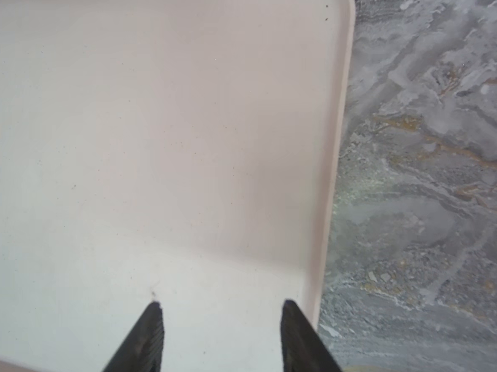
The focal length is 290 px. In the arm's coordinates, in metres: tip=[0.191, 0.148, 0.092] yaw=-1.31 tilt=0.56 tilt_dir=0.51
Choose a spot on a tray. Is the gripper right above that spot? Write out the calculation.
Tray: pixel (78, 108)
Spot straight below the gripper: (236, 255)
Offset right in the picture ≈ -0.106 m
Offset up in the picture ≈ 0.087 m
Picture right, in the arm's axes = (cos(yaw), sin(yaw)) = (cos(-1.31), sin(-1.31)) = (0.258, -0.966)
Picture up, in the arm's axes = (-sin(yaw), cos(yaw)) = (0.966, 0.258)
Move = offset right · picture right + offset up · picture up = -0.106 · (0.258, -0.966) + 0.087 · (0.966, 0.258) = (0.057, 0.125) m
New position = tip + move = (0.191, 0.148) + (0.057, 0.125) = (0.248, 0.273) m
Length of the move = √(0.057² + 0.125²) = 0.137 m
Lined up (within 0.02 m)? 0.137 ≥ 0.02, so no
